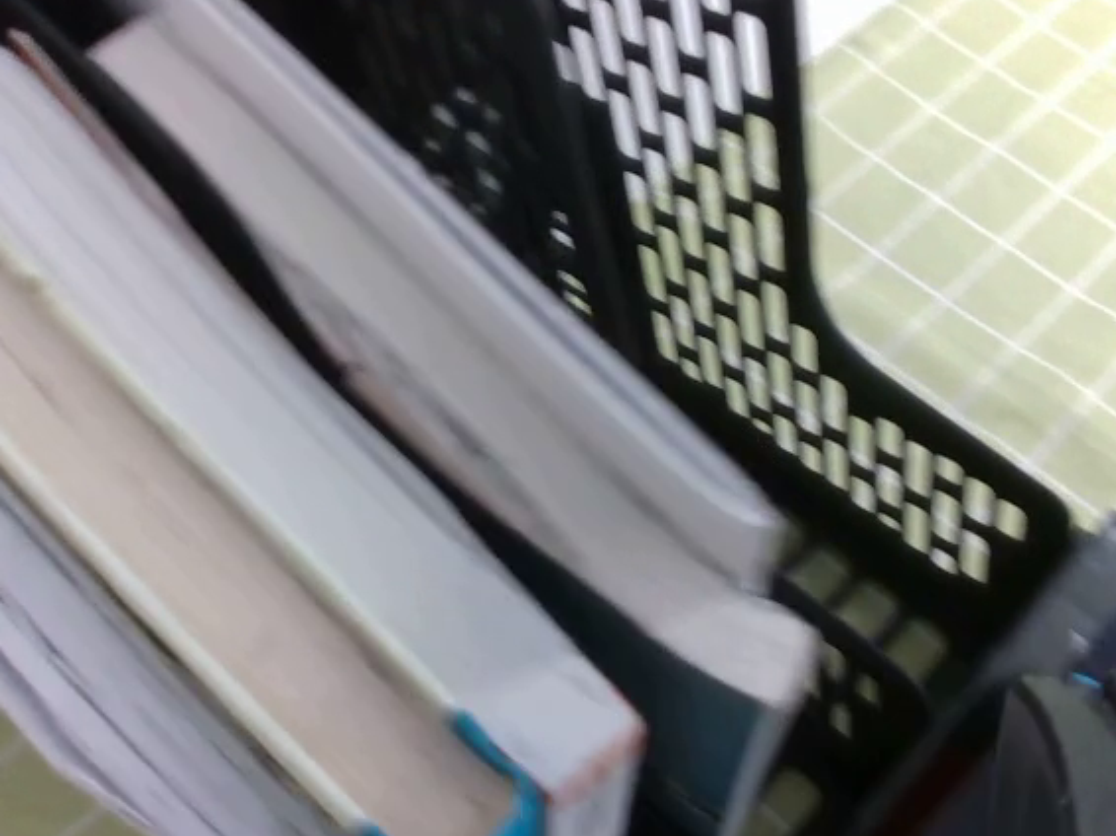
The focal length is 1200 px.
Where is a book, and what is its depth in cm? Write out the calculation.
Pixel: (251, 517)
Opposite edges: (152, 630), (366, 426)
Apparent span = sqrt((366 - 152)^2 + (630 - 426)^2) = 296 px
Actual span ≈ 4.7 cm
Distance = focal length * actual span / apparent span = 1200 * 4.7 / 296 = 19.1 cm
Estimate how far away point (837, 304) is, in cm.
57.9
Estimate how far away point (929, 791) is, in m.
0.383
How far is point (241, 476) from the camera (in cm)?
19.5
